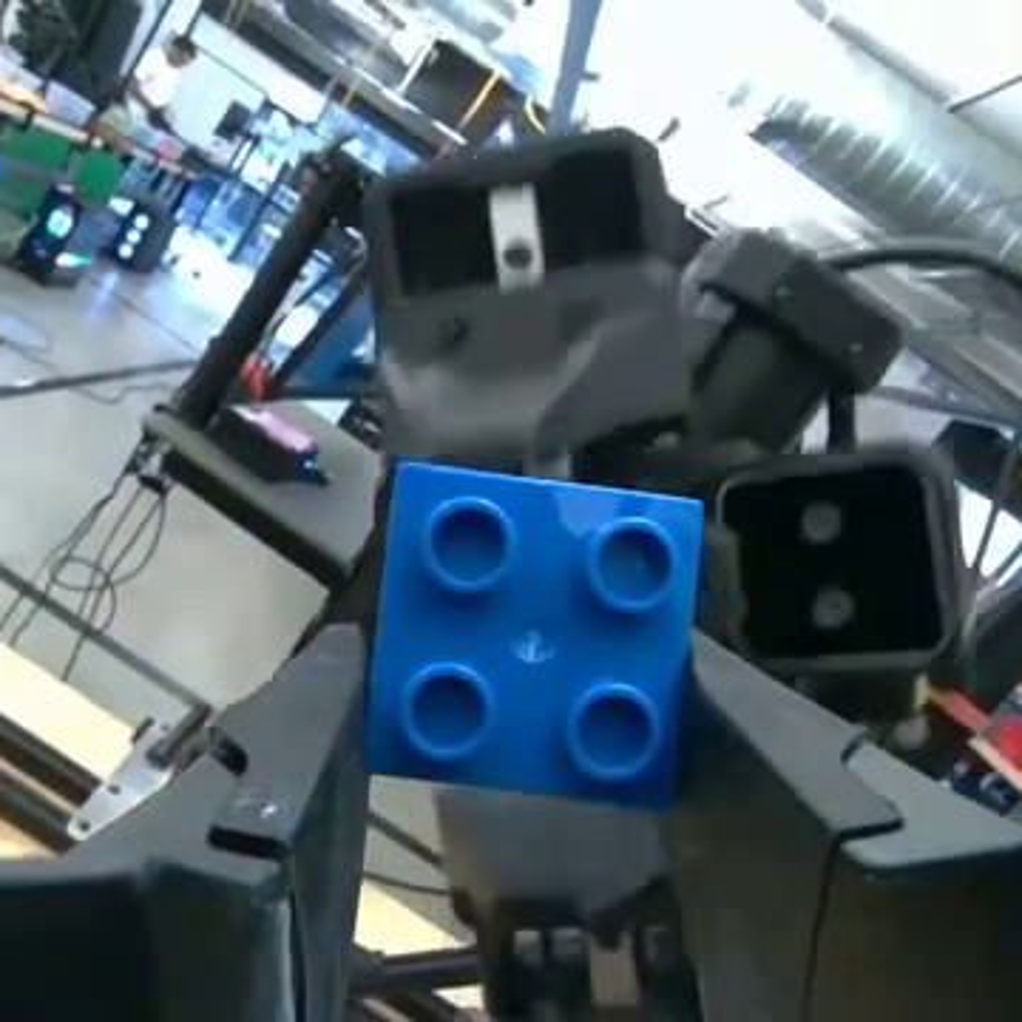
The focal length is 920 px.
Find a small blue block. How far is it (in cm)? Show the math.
Position in the image: (532, 651)
Opposite edges: (515, 789), (552, 482)
Span in pixels = sqrt((552 - 515)**2 + (789 - 482)**2) = 309 px
Real span ~ 3.1 cm
Depth = focal length * real span / span in pixels = 920 * 3.1 / 309 = 9.2 cm
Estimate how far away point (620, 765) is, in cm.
9.1
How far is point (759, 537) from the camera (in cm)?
19.4
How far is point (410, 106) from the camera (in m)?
4.77
